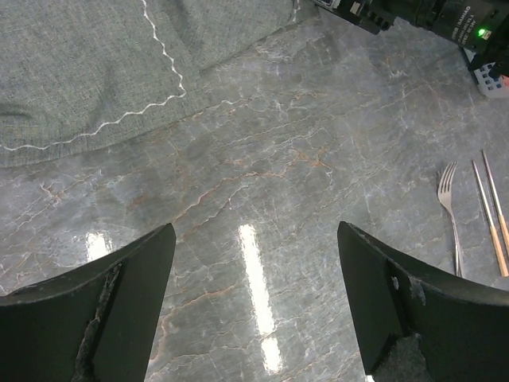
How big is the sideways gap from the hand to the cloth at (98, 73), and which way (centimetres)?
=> 15.2 cm left
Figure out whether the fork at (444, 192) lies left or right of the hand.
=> Right
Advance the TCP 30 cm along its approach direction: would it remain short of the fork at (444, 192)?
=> No
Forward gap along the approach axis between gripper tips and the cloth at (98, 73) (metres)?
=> 0.196 m
